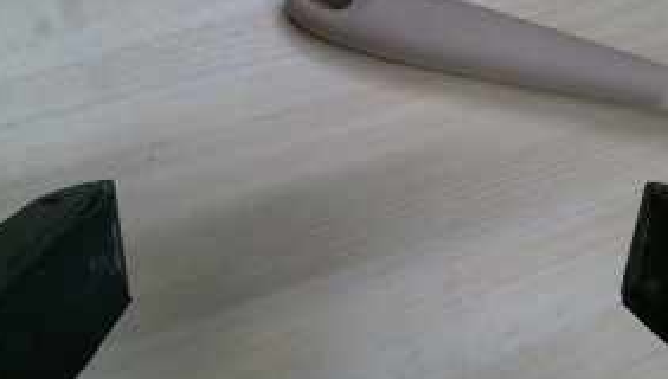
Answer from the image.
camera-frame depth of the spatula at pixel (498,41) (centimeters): 15.3
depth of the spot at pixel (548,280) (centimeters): 16.1
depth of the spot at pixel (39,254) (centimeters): 6.7
